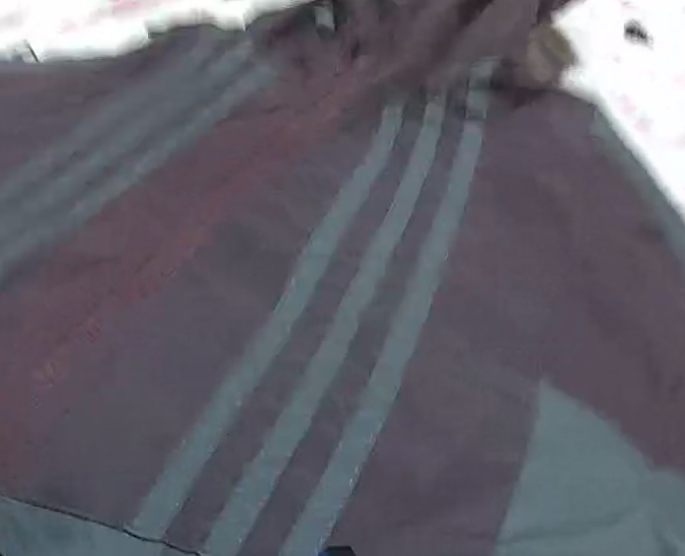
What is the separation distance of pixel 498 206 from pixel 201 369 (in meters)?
0.133

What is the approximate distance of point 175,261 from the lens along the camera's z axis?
0.697 feet

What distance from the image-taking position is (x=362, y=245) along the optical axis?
0.222 metres

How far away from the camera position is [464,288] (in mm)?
211

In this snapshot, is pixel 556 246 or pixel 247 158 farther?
pixel 247 158

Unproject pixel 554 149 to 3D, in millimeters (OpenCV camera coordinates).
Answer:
(96, -59, 254)

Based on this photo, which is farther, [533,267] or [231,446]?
[533,267]

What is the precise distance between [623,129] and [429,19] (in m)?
0.144

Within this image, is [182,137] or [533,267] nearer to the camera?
[533,267]

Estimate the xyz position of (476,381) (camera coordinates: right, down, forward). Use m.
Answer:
(0.043, 0.030, 0.188)

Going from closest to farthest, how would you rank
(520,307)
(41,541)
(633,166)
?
(41,541)
(520,307)
(633,166)

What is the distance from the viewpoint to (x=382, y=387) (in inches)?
7.18

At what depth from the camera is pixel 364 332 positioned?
196 mm

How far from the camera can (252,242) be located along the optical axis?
0.222 m

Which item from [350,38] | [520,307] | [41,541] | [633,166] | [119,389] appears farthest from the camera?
[350,38]

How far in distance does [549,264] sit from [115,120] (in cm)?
20.3

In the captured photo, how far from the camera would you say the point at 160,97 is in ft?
0.941

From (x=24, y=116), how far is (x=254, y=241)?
0.157m

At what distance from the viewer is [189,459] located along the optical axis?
16.1cm

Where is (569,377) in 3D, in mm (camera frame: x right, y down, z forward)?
(77, 29, 192)

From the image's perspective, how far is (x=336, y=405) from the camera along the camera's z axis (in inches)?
6.98

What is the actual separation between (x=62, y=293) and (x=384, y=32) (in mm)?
193

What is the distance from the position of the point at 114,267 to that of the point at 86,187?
0.175ft
